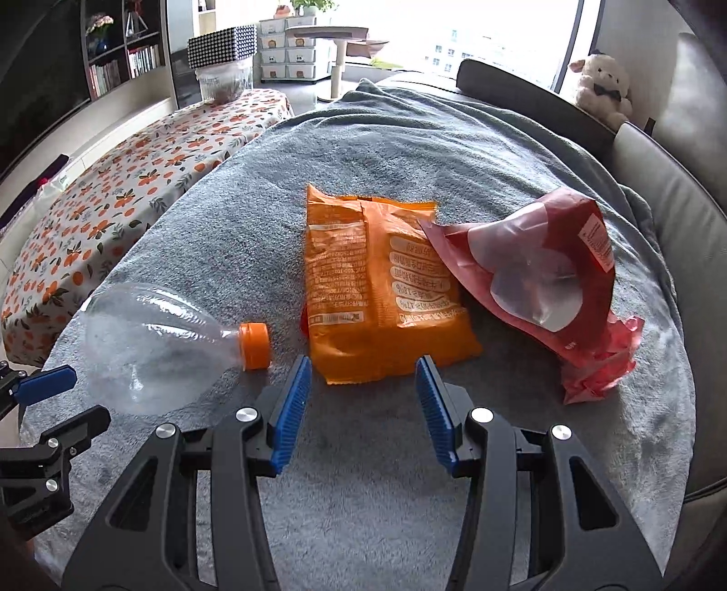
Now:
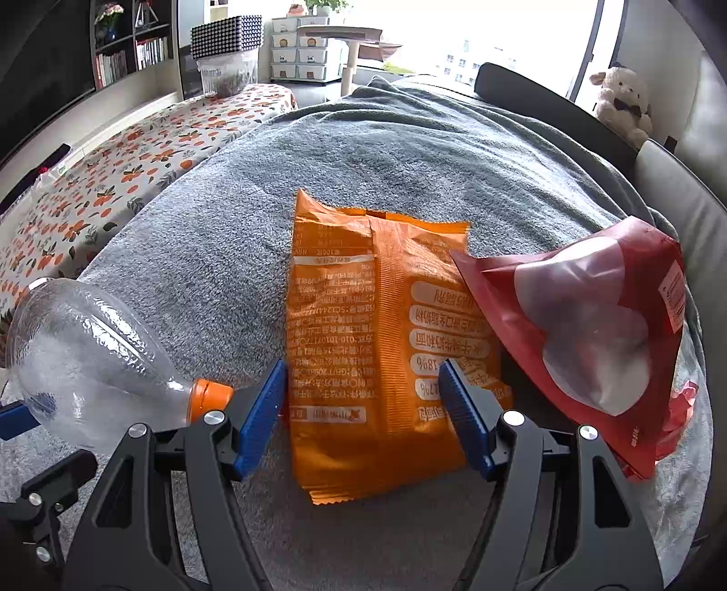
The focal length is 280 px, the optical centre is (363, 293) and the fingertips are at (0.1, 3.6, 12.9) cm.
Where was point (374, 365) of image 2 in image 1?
[367, 285]
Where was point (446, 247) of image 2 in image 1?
[416, 219]
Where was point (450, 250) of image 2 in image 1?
[420, 220]
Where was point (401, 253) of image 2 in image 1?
[382, 220]
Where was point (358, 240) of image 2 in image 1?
[353, 213]
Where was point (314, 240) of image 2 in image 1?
[322, 214]
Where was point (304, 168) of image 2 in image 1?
[308, 167]
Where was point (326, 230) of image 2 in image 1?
[330, 208]
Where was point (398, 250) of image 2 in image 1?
[380, 219]
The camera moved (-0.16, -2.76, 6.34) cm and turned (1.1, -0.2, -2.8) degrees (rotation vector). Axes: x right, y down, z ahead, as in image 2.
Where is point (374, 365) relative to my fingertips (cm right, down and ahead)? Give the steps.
Match in image 1: (367, 285)
Lens distortion: small
Corrected for the turn = (367, 285) rotated by (-1.1, 0.2, 2.8) degrees = (368, 291)
Disparity in y = 291 − 365 = -74 px
Pixels from centre = 291 − 293 = -2 px
Depth = (focal length × move down − pixels from centre × move ahead) ÷ disparity = (280 × (-2.76) − (-2) × 6.34) ÷ (-74) = (-772.8 − (-12.68)) ÷ (-74) = -760.12 ÷ (-74) = 10.3 cm
Right of the camera = (x − centre x) × depth ÷ focal length = (374 − 363) × 10.3 ÷ 280 = 0.4 cm
Down from the camera = (y − centre y) × depth ÷ focal length = (365 − 293) × 10.3 ÷ 280 = 2.6 cm
From the fingertips = (right, down, depth) − fingertips = (0.4, 2.6, 10.3) − (0.1, 3.6, 12.9) = (0.3, -1.0, -2.6) cm
Between the fingers? maybe
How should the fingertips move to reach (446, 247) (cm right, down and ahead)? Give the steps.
Match in image 1: (416, 219)
Lens distortion: small
Corrected for the turn = (416, 219) rotated by (-1.1, 0.2, 2.8) degrees = (420, 227)
Disparity in x = 420 − 446 = -26 px
Pixels from centre = 420 − 363 = 57 px
Depth = (focal length × move right − pixels from centre × move ahead) ÷ disparity = (280 × (-0.16) − 57 × 6.34) ÷ (-26) = (-44.8 − 361.38) ÷ (-26) = -406.18 ÷ (-26) = 15.6 cm
Right of the camera ≈ 4.8 cm
Down from the camera ≈ -2.6 cm
From the fingertips = (right, down, depth) − fingertips = (4.8, -2.6, 15.6) − (0.1, 3.6, 12.9) = (4.7, -6.2, 2.7) cm
Between the fingers? no
